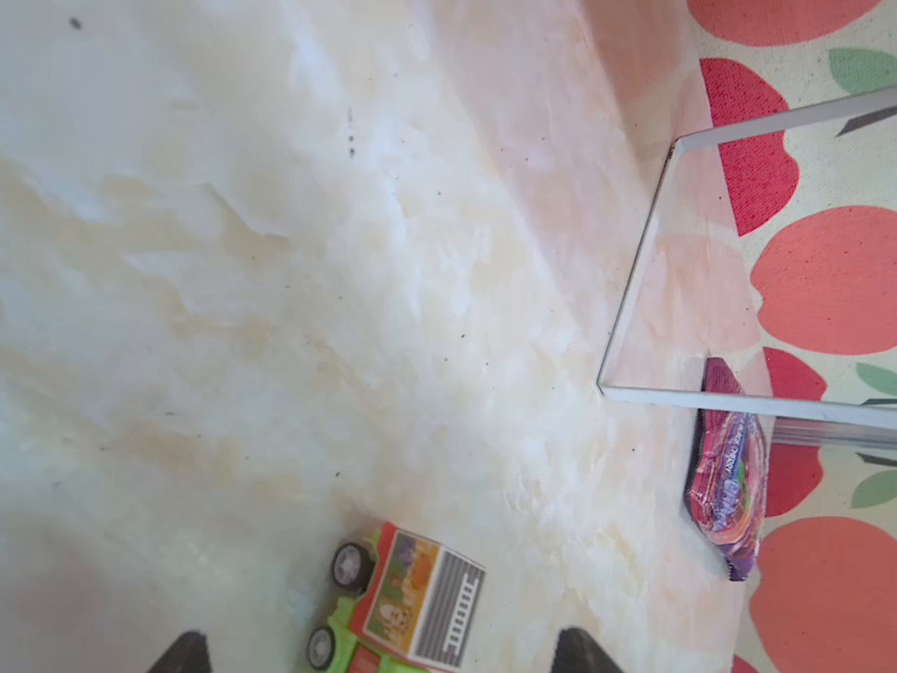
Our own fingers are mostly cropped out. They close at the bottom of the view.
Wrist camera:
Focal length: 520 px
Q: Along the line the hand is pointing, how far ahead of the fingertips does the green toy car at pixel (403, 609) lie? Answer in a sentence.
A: The forward offset of the green toy car at pixel (403, 609) from the gripper's fingertips along the approach axis is 3.6 cm.
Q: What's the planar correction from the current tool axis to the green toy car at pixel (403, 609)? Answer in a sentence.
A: The gripper should go 0.7 cm to the right and 3.2 cm down.
